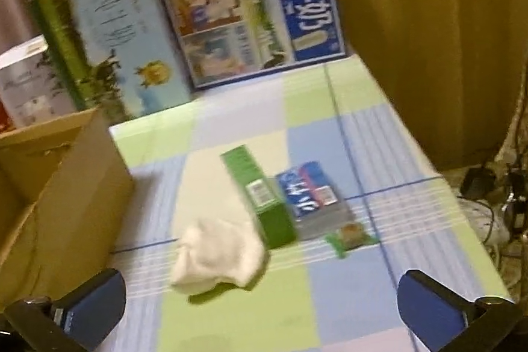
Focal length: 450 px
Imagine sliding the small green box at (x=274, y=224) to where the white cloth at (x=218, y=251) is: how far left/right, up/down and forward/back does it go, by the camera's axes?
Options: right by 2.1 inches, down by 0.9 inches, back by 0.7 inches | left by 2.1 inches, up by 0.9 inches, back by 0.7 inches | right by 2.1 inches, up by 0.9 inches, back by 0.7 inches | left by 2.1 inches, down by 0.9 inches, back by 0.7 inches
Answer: left by 2.1 inches, down by 0.9 inches, back by 0.7 inches
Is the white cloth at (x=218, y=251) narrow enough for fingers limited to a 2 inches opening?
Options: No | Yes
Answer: No
